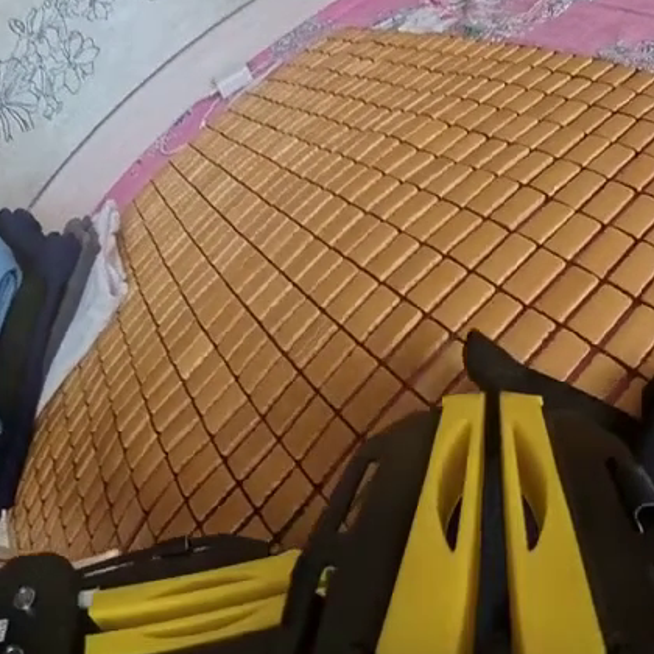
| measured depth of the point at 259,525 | 25.9 cm. |
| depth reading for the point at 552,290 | 23.1 cm. |
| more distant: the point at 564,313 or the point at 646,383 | The point at 564,313. |
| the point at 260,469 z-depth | 27.9 cm. |
